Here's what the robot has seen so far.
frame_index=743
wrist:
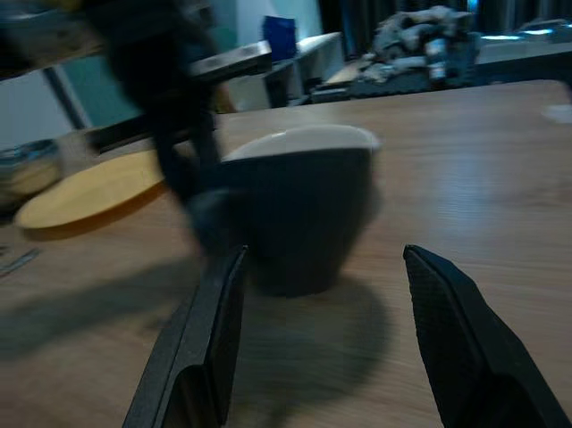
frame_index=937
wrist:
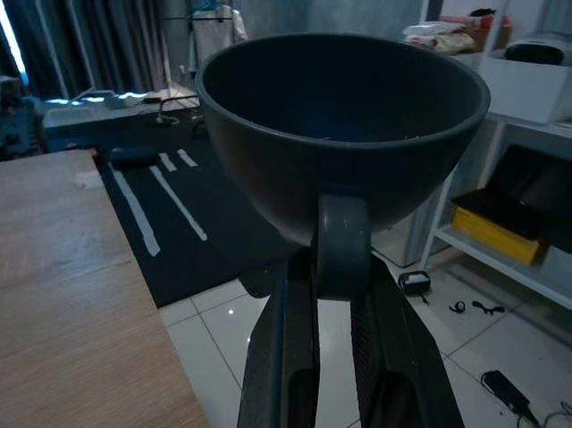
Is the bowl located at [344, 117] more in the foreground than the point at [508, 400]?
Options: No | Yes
Yes
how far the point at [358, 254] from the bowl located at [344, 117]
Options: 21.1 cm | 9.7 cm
9.7 cm
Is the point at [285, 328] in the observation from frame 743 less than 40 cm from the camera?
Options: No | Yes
Yes
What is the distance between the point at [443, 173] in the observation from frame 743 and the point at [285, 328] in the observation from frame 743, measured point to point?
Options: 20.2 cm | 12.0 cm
20.2 cm
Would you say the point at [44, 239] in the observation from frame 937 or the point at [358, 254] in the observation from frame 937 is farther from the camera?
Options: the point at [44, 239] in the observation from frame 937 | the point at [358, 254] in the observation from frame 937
the point at [44, 239] in the observation from frame 937
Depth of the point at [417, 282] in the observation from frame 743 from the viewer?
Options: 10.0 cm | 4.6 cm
10.0 cm
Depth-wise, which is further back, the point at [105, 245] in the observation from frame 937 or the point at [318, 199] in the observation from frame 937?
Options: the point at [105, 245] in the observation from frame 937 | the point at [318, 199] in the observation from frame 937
the point at [105, 245] in the observation from frame 937
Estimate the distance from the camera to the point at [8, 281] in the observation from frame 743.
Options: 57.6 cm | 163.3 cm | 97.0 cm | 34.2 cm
34.2 cm
